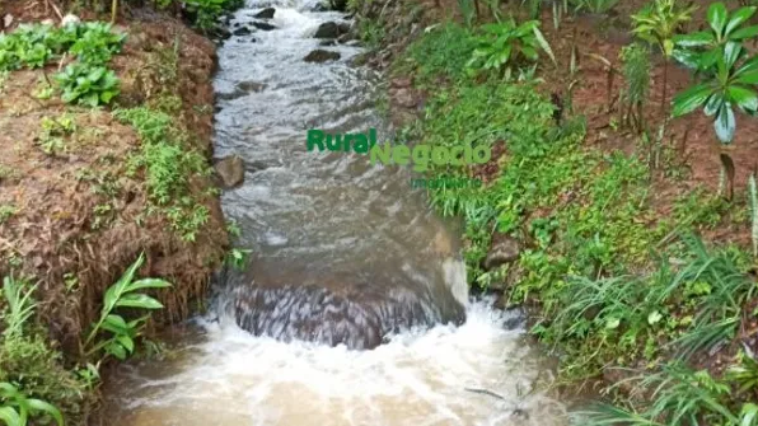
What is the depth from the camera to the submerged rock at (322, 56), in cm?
621.9
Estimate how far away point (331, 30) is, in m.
6.906
